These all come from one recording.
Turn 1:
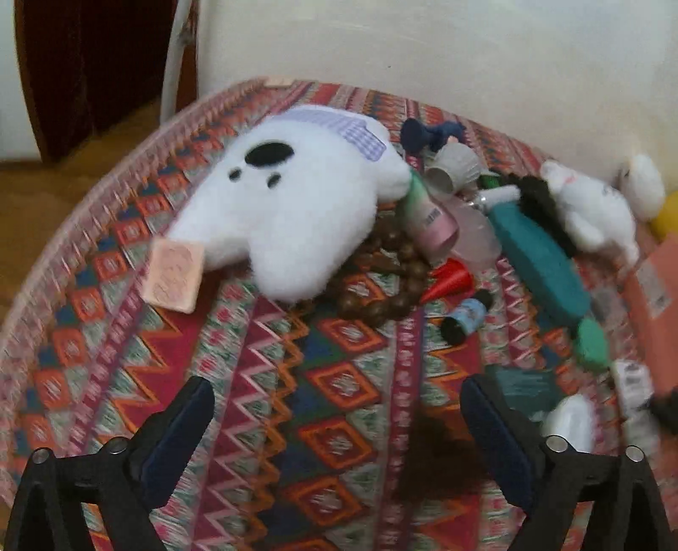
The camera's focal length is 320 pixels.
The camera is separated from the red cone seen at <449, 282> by 25 cm.
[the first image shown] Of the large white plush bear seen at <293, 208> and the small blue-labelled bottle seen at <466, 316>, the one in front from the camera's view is the large white plush bear.
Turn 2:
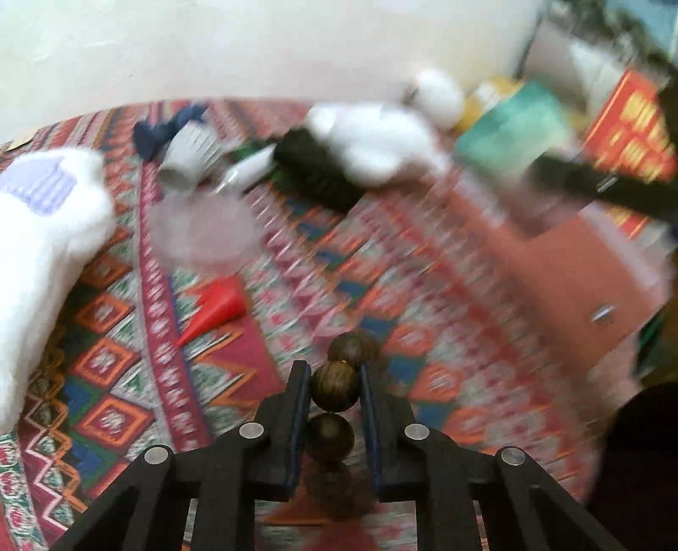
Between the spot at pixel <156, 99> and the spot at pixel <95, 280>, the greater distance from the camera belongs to the spot at pixel <156, 99>.
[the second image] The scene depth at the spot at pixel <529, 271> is 32 cm.
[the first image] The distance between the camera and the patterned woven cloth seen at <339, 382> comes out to 20 cm.
